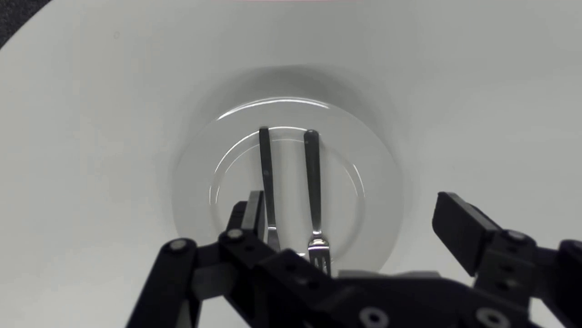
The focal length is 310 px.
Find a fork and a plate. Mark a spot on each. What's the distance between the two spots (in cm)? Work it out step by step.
Fork: pixel (318, 246), depth ≈ 36.8 cm
Plate: pixel (217, 176), depth ≈ 35.4 cm
Offset across the image ≈ 14.4 cm
Depth offset = 36.8 − 35.4 = 1.4 cm
Distance = √(offset across the image² + depth offset²) = √(14.4² + 1.4²) = 14.5 cm
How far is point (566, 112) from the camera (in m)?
0.327
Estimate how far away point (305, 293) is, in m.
0.080
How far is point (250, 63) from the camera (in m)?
0.331
